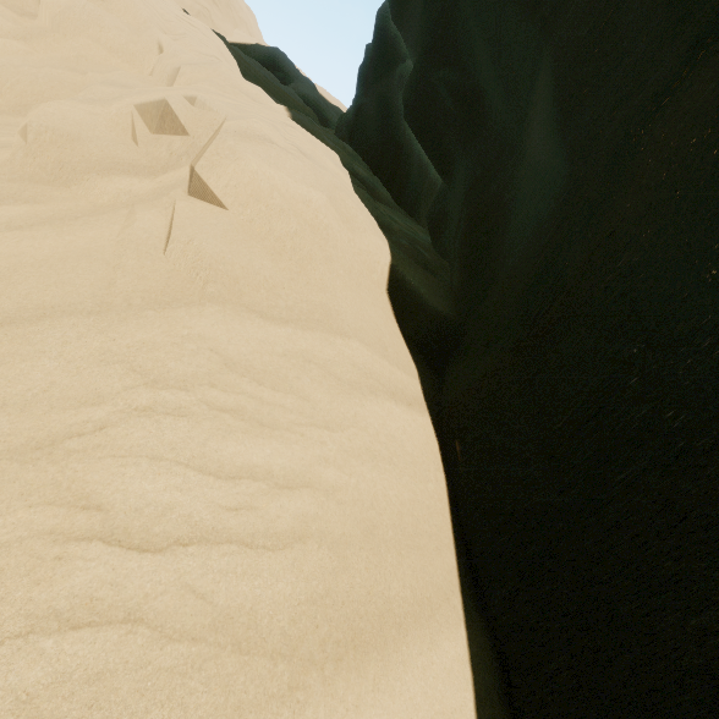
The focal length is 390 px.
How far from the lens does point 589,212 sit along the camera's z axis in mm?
2524

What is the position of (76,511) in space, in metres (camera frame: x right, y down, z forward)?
(-0.99, 0.53, 1.38)

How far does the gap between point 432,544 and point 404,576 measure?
1.17 feet

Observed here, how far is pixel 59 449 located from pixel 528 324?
286cm

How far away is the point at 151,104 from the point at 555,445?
4363mm

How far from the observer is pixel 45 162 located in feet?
10.9

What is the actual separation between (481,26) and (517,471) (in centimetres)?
506

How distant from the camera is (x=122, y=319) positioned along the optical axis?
7.03 ft

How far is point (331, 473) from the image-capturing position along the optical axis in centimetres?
206

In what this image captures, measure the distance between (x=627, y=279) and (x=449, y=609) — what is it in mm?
2095

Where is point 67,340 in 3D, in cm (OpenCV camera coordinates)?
(-147, -10, 198)

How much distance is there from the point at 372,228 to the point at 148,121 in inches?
92.0

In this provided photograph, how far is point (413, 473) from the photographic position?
2567mm

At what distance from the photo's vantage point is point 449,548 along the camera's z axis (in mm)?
2448

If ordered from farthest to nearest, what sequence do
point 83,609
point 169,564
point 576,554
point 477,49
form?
point 477,49, point 576,554, point 169,564, point 83,609

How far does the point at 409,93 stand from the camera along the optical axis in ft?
17.6

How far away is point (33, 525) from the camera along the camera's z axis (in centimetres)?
134

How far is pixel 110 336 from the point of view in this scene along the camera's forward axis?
6.68 ft

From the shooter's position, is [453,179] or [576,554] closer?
[576,554]

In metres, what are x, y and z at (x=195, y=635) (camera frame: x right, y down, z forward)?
(-0.54, 0.90, 1.32)

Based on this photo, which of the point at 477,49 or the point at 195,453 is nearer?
the point at 195,453

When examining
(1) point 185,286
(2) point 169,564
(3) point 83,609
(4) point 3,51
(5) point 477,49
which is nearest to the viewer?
(3) point 83,609
